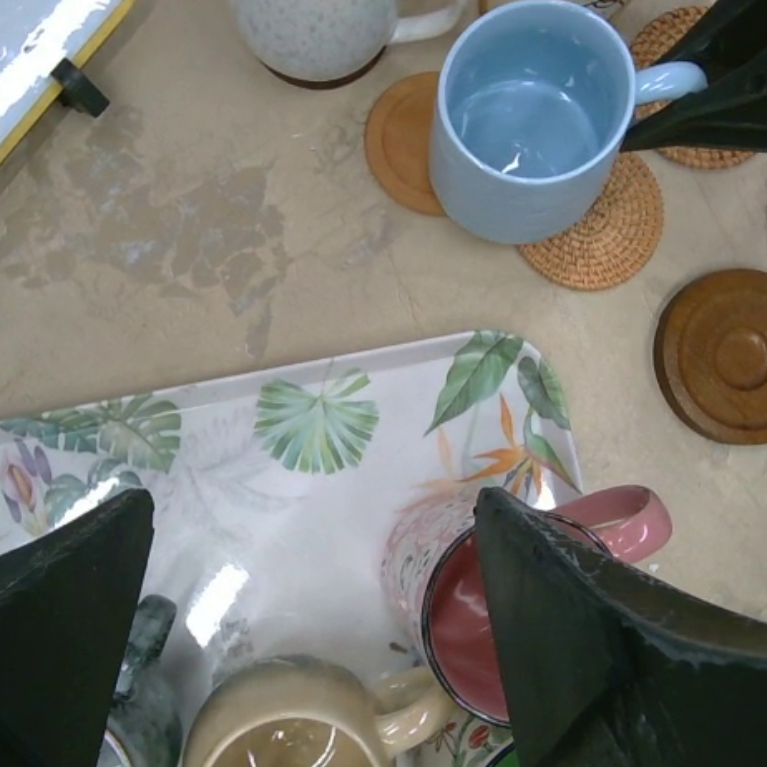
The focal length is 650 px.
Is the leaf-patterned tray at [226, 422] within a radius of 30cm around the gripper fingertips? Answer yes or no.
Yes

